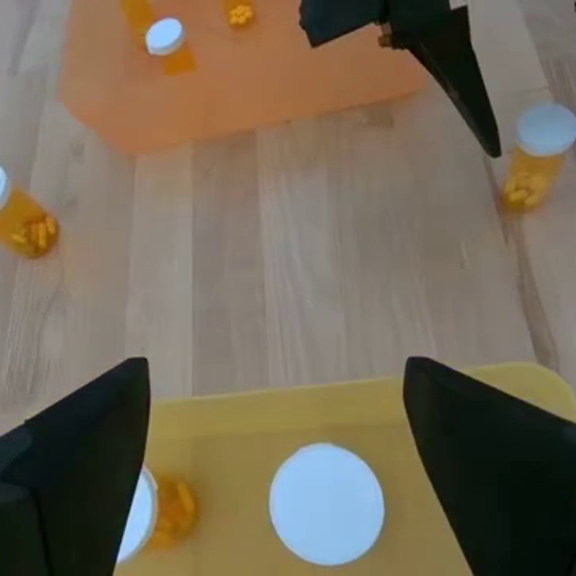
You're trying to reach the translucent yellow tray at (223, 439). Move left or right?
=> Left, that's it.
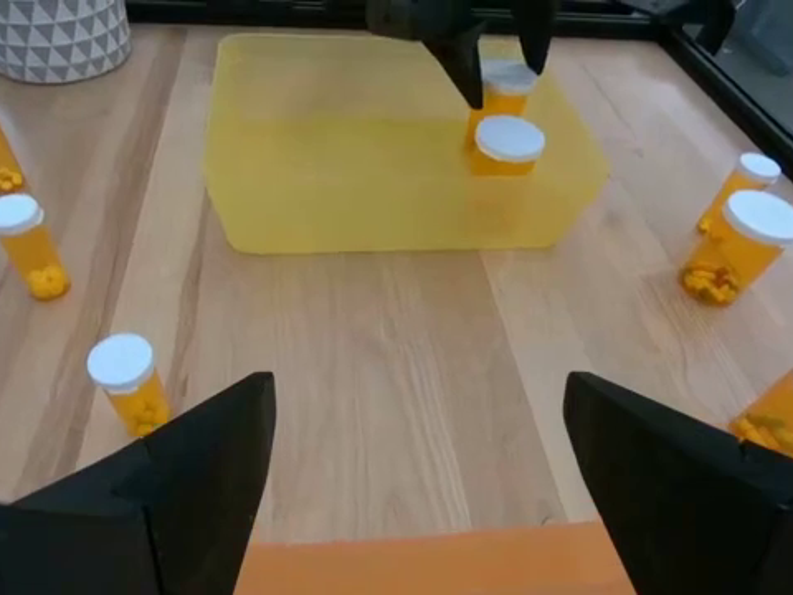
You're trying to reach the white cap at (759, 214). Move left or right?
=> Right, that's it.
